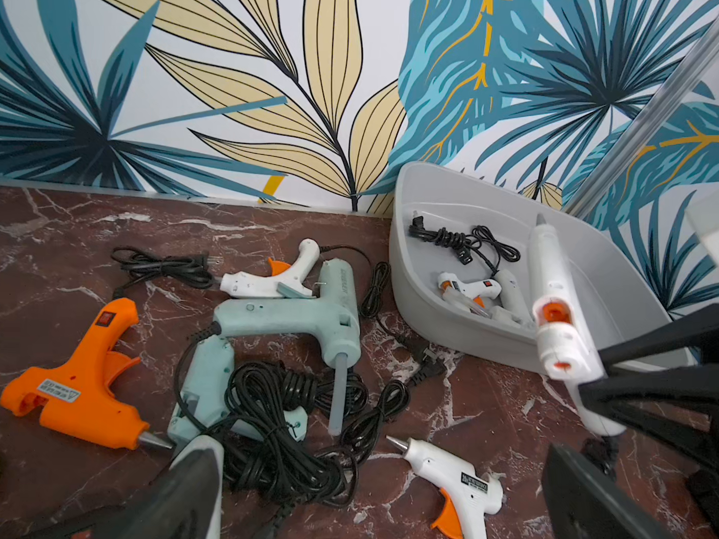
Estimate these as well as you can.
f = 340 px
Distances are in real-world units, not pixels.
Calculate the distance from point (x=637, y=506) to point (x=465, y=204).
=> ~61.4 centimetres
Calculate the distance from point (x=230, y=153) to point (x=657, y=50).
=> ~73.2 centimetres
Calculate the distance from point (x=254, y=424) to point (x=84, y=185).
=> ~40.3 centimetres
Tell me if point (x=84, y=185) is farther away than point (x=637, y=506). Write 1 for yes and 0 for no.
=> 1
